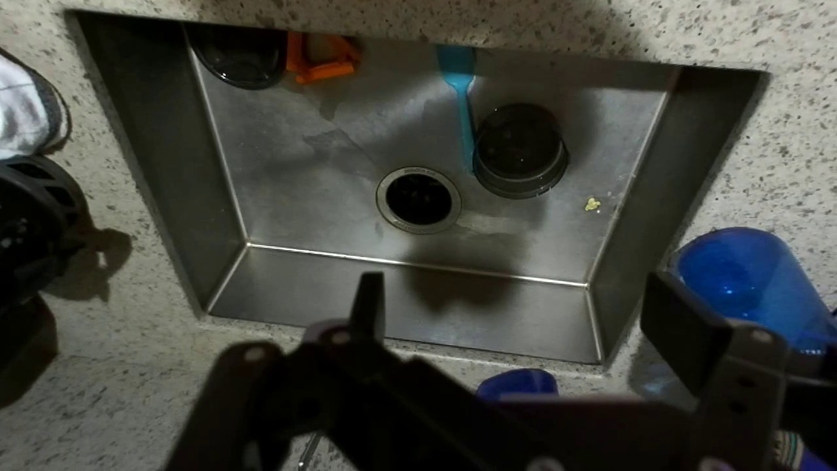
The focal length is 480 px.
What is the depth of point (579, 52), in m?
0.335
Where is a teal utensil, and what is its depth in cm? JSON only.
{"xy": [454, 56], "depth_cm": 49.6}
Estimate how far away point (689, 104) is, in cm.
45.6
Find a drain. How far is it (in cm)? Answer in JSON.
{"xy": [416, 195], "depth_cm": 63.9}
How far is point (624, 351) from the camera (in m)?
0.554
